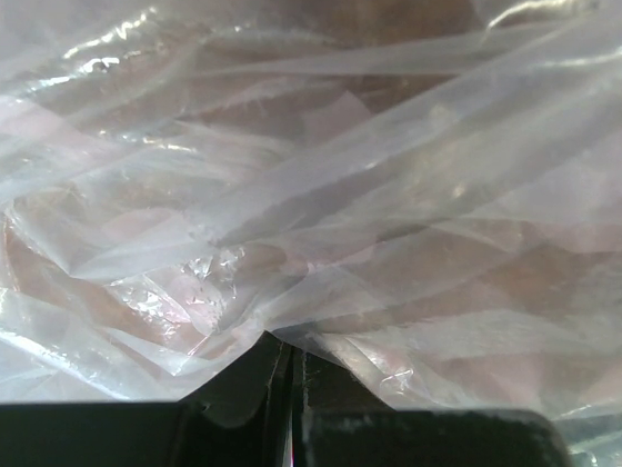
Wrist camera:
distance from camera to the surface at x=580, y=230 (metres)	0.098
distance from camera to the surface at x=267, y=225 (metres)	0.106
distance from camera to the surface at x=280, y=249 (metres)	0.109
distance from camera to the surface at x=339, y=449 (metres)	0.031
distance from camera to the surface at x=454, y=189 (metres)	0.097
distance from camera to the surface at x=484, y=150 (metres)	0.094
